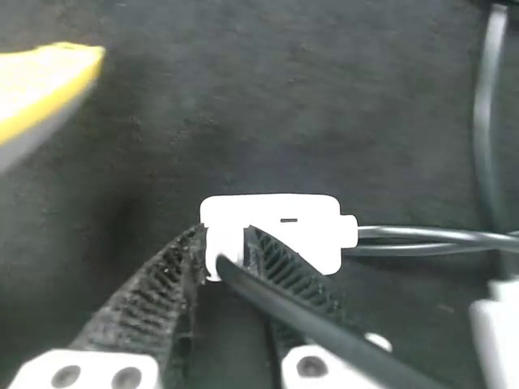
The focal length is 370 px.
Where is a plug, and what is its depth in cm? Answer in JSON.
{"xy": [280, 231], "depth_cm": 12.9}
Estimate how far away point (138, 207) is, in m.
0.148
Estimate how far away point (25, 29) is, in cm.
14.7
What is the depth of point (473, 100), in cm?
14.2
